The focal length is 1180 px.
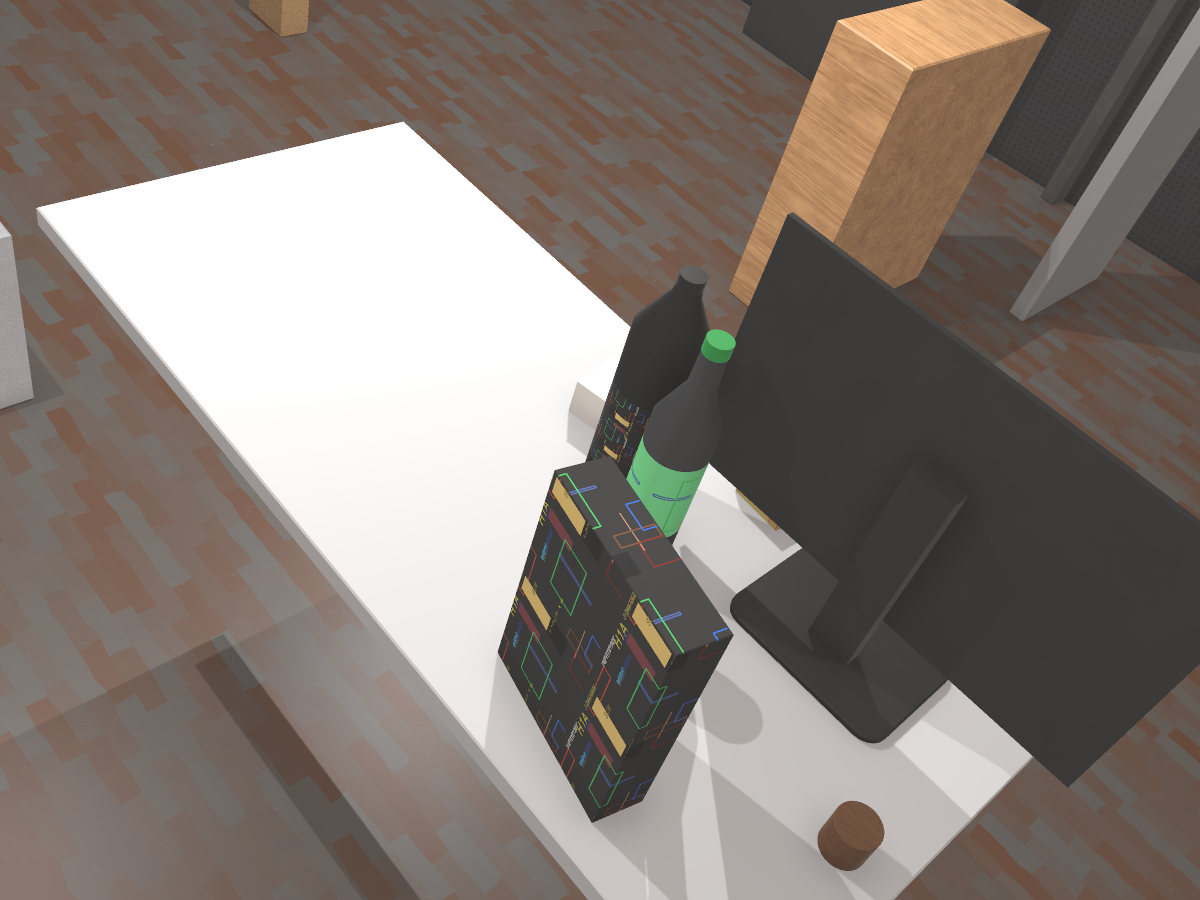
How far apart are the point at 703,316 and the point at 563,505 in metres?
0.315

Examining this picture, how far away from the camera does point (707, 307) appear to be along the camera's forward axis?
2.993 m

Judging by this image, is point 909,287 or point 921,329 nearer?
point 921,329

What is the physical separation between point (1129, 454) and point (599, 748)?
2.375 meters

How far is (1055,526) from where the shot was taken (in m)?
1.058

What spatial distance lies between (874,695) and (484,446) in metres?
0.523

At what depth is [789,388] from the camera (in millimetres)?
1224

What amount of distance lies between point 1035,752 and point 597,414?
0.618 meters

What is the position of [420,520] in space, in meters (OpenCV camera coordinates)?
(-0.197, 0.077, 1.295)

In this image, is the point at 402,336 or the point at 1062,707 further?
the point at 402,336

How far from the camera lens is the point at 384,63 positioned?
3.433 metres

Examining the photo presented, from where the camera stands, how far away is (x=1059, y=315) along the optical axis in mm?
3367

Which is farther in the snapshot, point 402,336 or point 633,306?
point 633,306

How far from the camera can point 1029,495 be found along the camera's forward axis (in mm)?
1065

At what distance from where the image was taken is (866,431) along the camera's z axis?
46.15 inches

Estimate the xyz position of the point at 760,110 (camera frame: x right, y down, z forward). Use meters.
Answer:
(0.515, -1.089, 3.786)

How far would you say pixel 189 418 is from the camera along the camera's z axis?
233.3 cm
